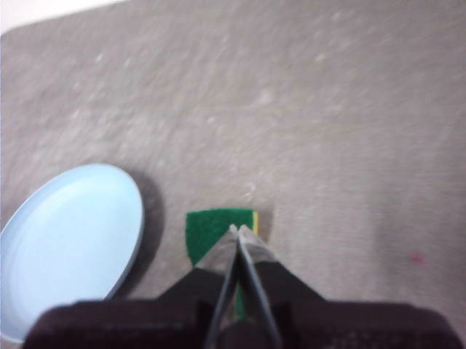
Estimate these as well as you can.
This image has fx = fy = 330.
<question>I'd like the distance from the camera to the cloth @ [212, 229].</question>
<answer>~29.9 cm</answer>
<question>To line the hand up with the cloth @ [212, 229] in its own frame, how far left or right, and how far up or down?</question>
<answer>2.4 cm left, 8.3 cm down</answer>
